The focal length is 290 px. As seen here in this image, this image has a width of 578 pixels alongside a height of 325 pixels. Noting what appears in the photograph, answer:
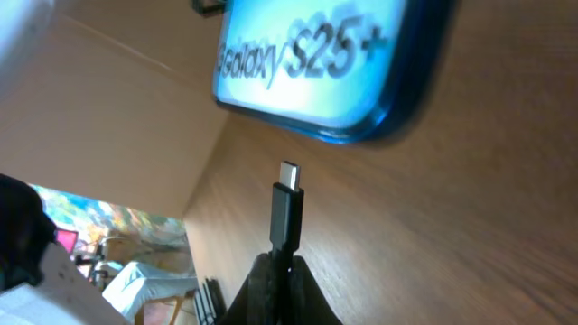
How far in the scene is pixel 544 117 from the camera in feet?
0.761

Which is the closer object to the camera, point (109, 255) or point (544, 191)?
point (544, 191)

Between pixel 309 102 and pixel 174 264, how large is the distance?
9.232 feet

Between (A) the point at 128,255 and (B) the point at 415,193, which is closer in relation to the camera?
(B) the point at 415,193

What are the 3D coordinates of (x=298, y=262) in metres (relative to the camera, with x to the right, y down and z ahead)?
(0.003, 0.029, 0.085)

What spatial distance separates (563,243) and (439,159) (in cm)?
11.5

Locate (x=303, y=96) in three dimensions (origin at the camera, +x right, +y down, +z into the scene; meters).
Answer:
(0.003, -0.012, 0.054)

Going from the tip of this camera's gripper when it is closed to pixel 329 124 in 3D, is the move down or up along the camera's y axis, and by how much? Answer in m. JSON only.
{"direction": "up", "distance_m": 0.041}

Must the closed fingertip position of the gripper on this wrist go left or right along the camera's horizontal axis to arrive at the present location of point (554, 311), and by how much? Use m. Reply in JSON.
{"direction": "right", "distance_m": 0.177}

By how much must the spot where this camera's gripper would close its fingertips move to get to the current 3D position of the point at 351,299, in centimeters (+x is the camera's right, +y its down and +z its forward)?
(7.1, 11.5, 22.3)

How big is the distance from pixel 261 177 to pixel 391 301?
34.2 cm

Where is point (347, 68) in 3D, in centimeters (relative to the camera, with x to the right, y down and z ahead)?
(0.9, -1.4, 4.5)

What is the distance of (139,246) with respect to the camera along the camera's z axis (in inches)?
96.83

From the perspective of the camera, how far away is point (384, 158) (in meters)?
0.347

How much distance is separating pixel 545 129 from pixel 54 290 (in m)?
0.435

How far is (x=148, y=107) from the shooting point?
0.754 metres

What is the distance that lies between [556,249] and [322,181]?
0.855 feet

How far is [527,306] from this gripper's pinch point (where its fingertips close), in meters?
0.210

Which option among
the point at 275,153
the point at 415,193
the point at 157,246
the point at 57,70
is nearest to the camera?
the point at 415,193

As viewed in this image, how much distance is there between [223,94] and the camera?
0.088m

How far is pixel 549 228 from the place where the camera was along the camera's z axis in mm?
207

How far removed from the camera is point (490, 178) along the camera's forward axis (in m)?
0.248

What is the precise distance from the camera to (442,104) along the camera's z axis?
30.9 cm

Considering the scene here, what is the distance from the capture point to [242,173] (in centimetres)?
64.4

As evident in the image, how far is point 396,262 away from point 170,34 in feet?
2.328

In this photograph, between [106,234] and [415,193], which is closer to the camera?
[415,193]

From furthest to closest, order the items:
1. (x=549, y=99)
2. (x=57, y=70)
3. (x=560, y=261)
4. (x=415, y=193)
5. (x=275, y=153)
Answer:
(x=57, y=70)
(x=275, y=153)
(x=415, y=193)
(x=549, y=99)
(x=560, y=261)
